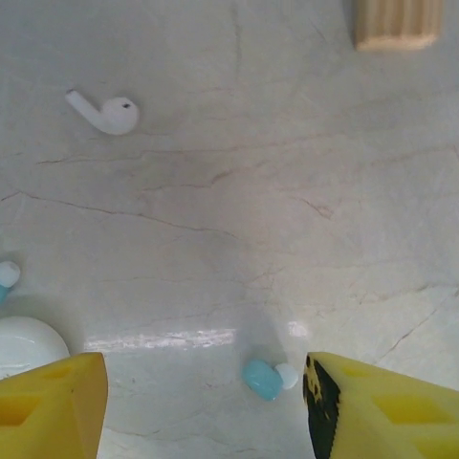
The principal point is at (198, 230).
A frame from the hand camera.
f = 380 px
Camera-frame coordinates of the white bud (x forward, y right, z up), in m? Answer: [0.165, -0.039, 0.051]
